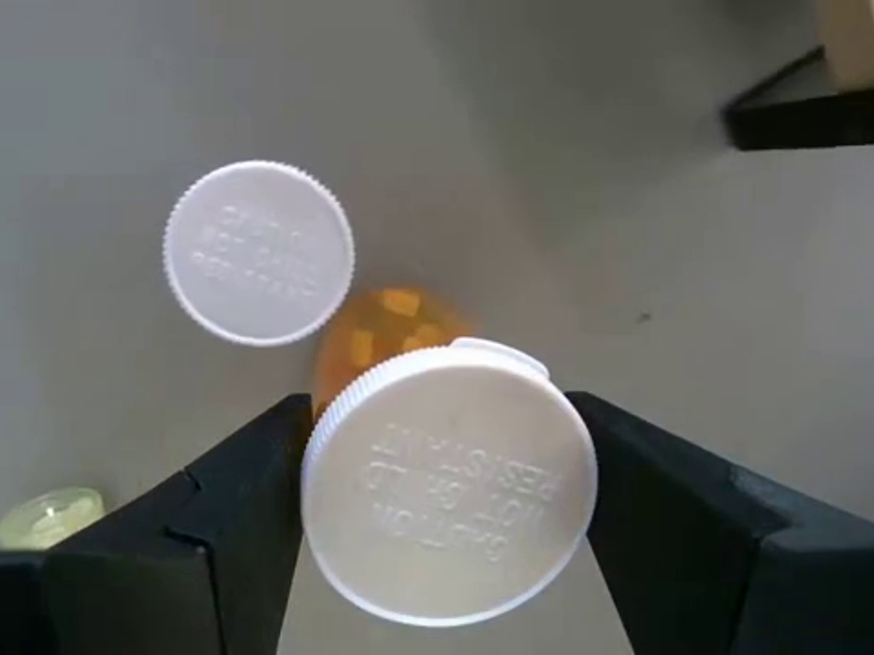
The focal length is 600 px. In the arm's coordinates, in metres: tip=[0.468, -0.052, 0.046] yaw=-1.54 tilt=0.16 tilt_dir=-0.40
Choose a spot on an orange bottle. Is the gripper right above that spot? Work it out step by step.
Orange bottle: at (445, 477)
Going straight down, the gripper lands at: (454, 429)
Gap right in the image ~ -0.005 m
Gap up in the image ~ 0.003 m
Image right, in the arm's axes = (cos(yaw), sin(yaw)) = (cos(-1.54), sin(-1.54)) = (0.031, -1.000)
Image up, in the arm's axes = (-sin(yaw), cos(yaw)) = (1.000, 0.031)
Move = gap right * image right + gap up * image up = -0.005 * (0.031, -1.000) + 0.003 * (1.000, 0.031) = (0.003, 0.005) m
Target = tip + move = (0.468, -0.052) + (0.003, 0.005) = (0.471, -0.047) m
Length of the move = sqrt(0.003**2 + 0.005**2) = 0.006 m
Lined up (within 0.02 m)? 0.006 < 0.02, so yes
